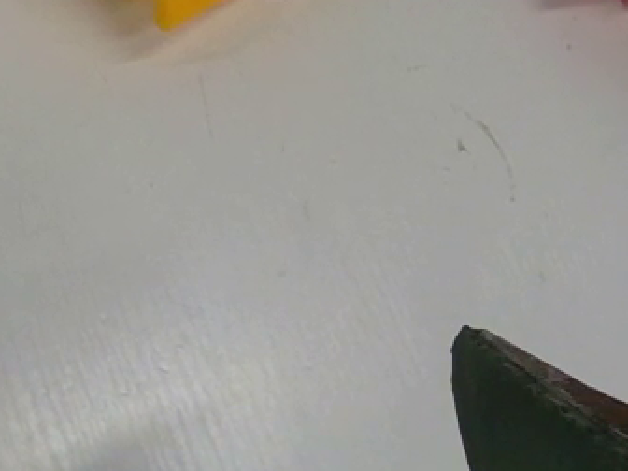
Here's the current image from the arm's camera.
Comparing how far the spot at pixel (15,129) and the spot at pixel (563,202) are from the camera, the farther is the spot at pixel (563,202).
The camera is separated from the spot at pixel (591,415) by 10.4 cm.
Between the spot at pixel (610,206) and the spot at pixel (572,412), the one that lies farther from the camera is the spot at pixel (610,206).
From where the picture was taken, the spot at pixel (258,21) is about 29.8 cm away.
Relative to the camera, the spot at pixel (25,161) sits at a depth of 24.5 cm.
A string stretched from the spot at pixel (591,415) to the spot at pixel (25,161) would measure 19.3 cm.
